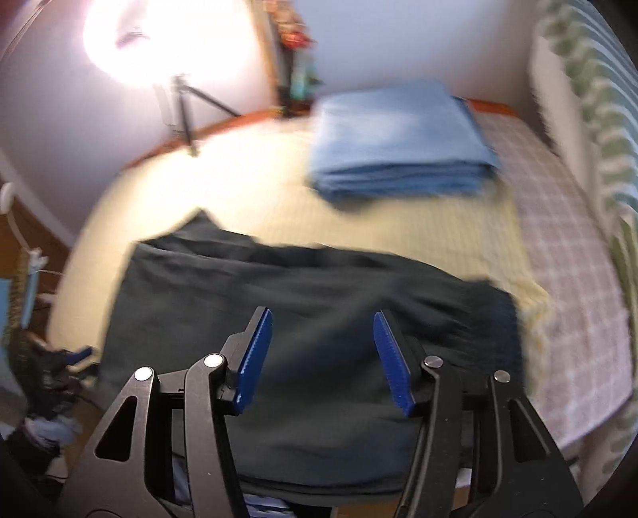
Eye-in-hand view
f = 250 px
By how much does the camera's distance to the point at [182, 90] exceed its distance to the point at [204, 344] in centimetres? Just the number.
16.5
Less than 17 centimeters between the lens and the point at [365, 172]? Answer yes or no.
No.
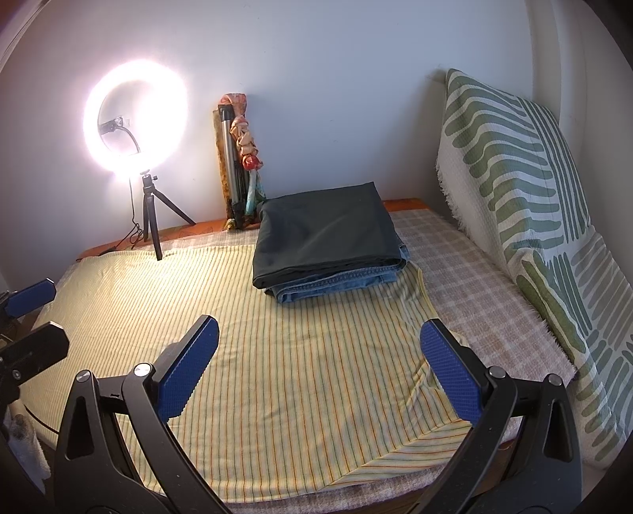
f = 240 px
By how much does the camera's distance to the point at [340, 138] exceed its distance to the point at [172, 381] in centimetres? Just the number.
50.5
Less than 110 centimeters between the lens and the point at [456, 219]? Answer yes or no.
Yes.
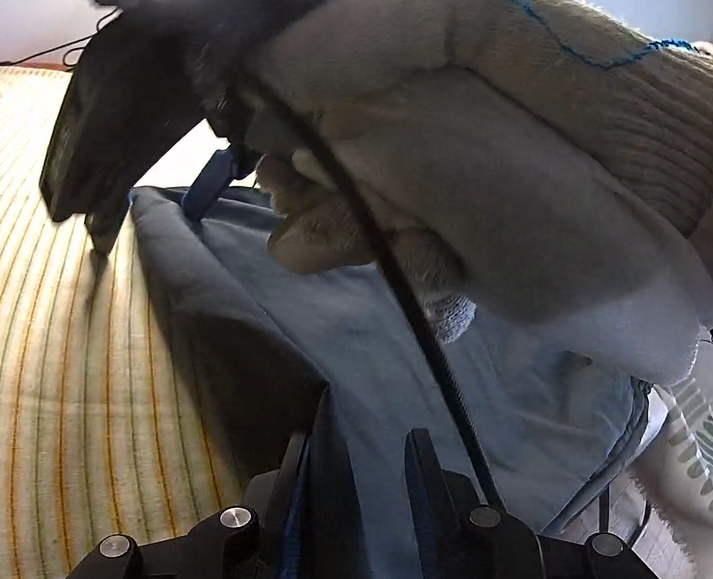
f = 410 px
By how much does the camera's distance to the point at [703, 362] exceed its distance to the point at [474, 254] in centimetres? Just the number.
99.1
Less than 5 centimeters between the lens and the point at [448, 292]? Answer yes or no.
No.
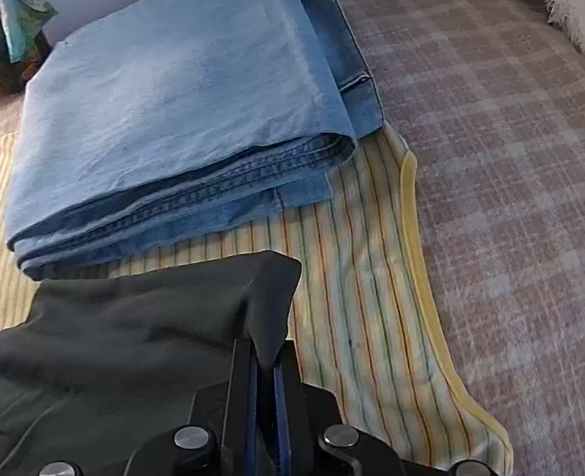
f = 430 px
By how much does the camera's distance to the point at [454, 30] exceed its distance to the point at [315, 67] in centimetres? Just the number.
7.1
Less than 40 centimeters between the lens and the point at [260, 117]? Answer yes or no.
Yes.
